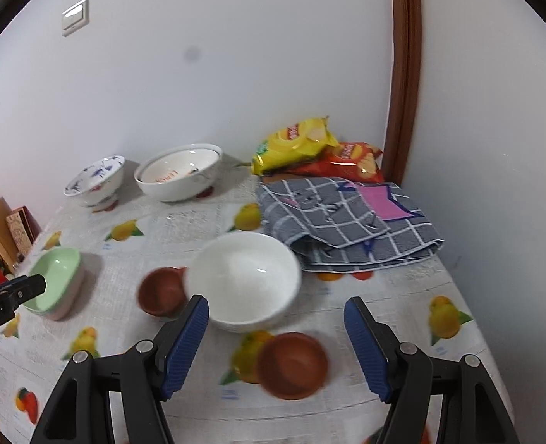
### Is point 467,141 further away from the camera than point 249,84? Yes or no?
no

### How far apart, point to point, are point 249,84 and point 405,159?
approximately 446 mm

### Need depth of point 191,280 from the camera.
approximately 245 mm

